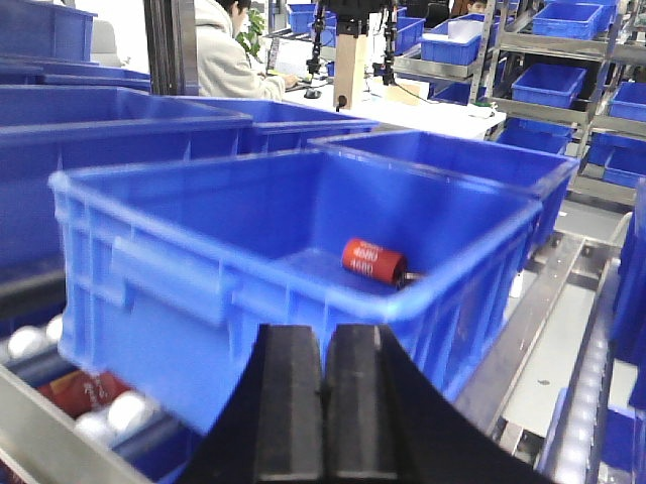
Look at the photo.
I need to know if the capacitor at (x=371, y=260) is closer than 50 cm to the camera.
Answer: no
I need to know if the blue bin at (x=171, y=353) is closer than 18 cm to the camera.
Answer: no
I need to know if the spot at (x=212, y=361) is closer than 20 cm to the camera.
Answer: no
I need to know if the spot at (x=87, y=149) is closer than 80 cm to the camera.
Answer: yes
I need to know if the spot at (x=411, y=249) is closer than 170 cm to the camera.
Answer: yes
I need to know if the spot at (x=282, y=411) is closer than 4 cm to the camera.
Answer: no
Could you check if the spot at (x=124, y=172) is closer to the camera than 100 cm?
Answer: yes
